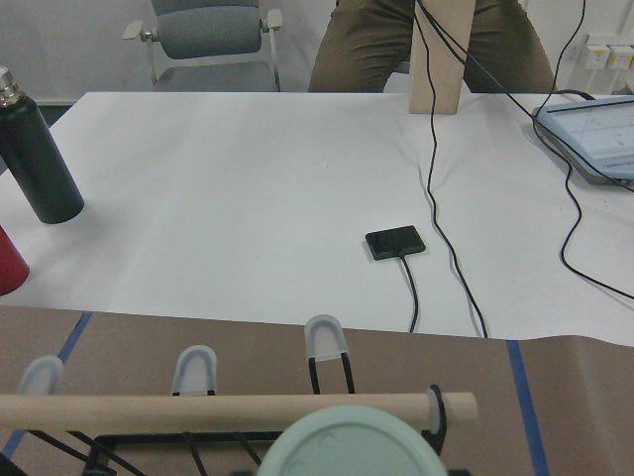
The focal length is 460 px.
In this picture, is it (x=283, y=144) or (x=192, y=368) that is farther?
(x=283, y=144)

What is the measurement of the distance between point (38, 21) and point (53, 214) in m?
1.983

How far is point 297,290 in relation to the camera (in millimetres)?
600

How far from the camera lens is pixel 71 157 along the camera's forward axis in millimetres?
864

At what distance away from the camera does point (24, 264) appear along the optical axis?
2.086 feet

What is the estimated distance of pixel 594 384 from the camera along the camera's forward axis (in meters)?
0.371

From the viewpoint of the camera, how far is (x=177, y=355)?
1.356 ft

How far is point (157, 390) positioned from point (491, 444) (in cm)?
27.2

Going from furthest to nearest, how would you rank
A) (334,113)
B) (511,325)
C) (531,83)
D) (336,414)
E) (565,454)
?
(531,83)
(334,113)
(511,325)
(565,454)
(336,414)

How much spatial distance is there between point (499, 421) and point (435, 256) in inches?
11.98

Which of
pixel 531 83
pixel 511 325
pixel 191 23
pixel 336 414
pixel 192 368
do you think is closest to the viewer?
pixel 336 414

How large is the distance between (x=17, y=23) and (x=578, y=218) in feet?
8.373

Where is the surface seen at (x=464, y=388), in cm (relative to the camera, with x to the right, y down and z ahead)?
(12.1, 12.2, 37.7)

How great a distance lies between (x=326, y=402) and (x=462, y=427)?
0.054m

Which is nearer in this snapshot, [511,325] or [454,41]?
[511,325]

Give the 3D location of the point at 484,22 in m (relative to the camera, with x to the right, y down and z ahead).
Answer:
(0.406, -0.526, 1.111)

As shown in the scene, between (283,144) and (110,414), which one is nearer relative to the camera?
(110,414)

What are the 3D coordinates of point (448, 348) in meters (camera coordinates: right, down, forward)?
(0.115, 0.095, 0.404)

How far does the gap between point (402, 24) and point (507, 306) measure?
858mm

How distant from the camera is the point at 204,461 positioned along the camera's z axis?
342 millimetres

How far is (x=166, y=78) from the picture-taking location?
6.108 feet

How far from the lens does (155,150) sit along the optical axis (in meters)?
0.868

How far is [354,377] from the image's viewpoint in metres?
0.390
